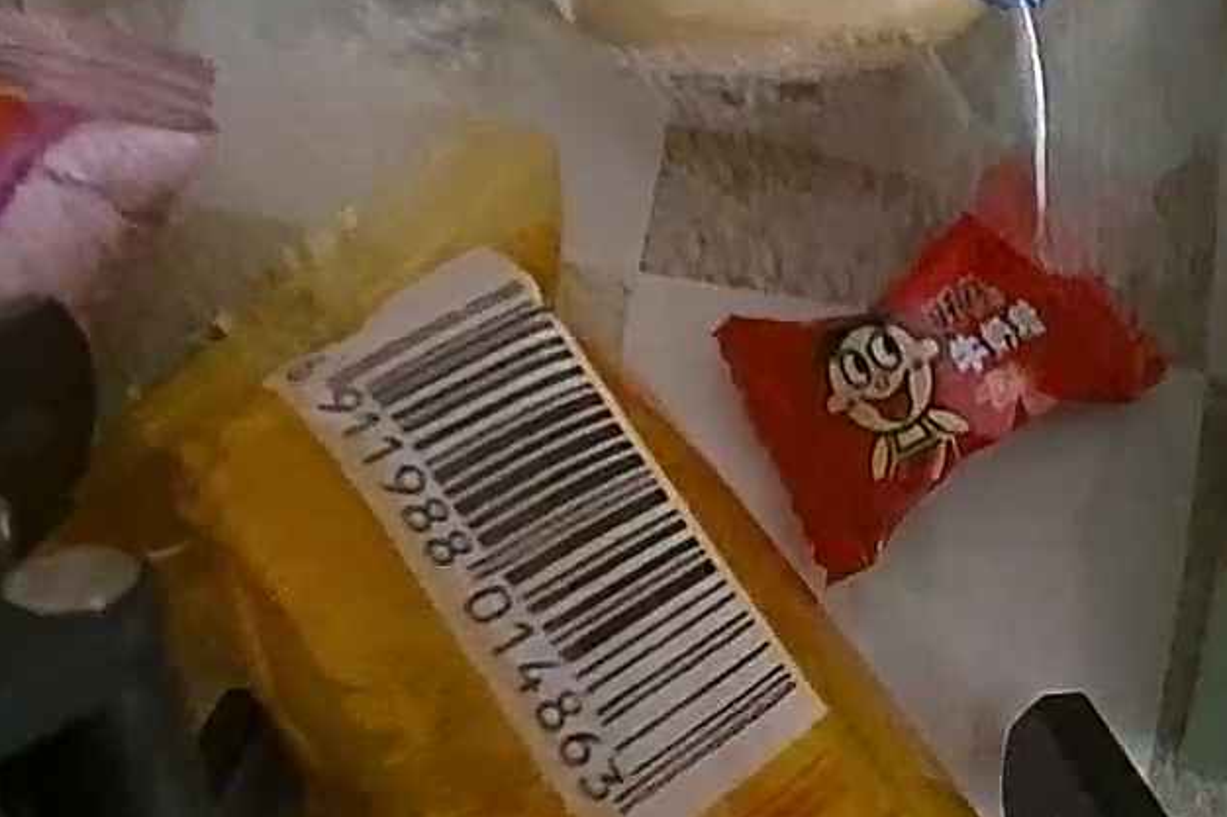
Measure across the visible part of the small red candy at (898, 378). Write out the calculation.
Physical span ≈ 3.7 cm
Endpoints: (772, 458), (1066, 274)
Span in the image = √((1066 - 772)² + (458 - 274)²) = 347 px
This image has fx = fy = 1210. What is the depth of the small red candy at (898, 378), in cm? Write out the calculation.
Distance from the camera = focal length · physical span / span in the image = 1210 · 3.7 / 347 = 12.9 cm
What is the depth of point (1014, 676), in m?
0.125
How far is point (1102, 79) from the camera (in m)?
0.136
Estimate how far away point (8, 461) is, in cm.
8.5
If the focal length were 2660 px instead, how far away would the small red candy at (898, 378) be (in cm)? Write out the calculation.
Distance from the camera = focal length · physical span / span in the image = 2660 · 3.7 / 347 = 28.4 cm
